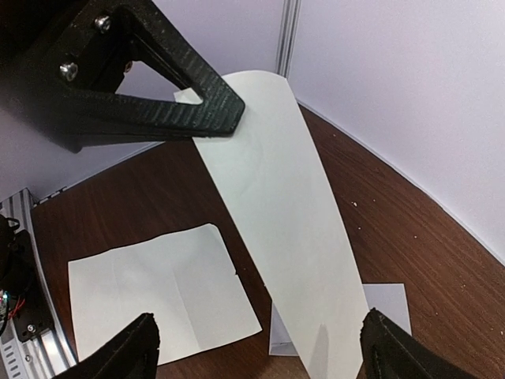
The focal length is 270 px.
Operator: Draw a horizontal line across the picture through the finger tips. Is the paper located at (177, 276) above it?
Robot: Yes.
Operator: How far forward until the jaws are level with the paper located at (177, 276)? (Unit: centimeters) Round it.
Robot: Something like 21 centimeters.
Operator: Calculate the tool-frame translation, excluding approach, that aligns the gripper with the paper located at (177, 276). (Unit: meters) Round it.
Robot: The gripper should go 0.11 meters left and 0.17 meters down.
